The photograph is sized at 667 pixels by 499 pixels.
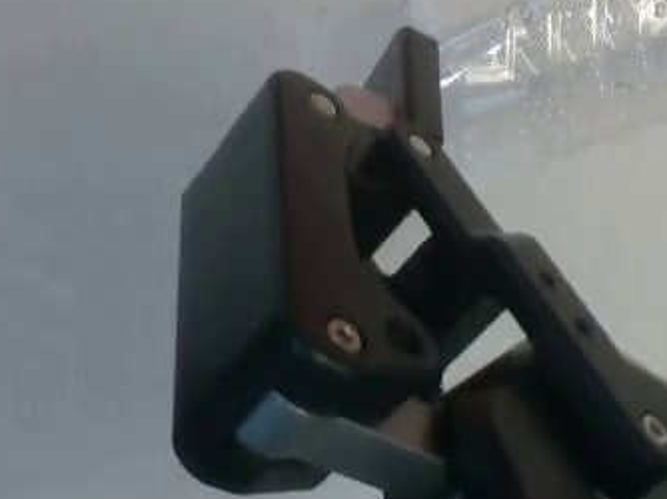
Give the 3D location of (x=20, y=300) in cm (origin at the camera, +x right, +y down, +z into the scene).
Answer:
(-12.1, 2.0, 48.4)

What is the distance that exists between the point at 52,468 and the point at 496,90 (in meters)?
0.263

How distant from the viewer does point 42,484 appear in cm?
54.9

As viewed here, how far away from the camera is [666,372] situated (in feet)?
1.663

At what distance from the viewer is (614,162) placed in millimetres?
445

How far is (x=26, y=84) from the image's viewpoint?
425 millimetres

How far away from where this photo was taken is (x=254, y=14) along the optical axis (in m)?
0.409

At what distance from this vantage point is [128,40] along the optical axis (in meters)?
0.416

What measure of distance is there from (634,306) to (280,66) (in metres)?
0.175

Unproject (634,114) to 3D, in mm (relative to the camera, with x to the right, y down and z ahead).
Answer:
(107, -48, 432)

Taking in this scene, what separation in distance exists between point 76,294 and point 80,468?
0.331 ft

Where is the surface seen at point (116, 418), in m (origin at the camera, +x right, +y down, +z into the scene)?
(-0.093, 0.072, 0.525)

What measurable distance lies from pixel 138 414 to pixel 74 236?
0.096 m

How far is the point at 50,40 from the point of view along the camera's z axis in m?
0.416

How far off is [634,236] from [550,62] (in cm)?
8.5

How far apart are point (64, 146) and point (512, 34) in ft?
0.526

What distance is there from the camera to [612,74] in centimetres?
42.2

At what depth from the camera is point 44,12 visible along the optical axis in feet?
1.344
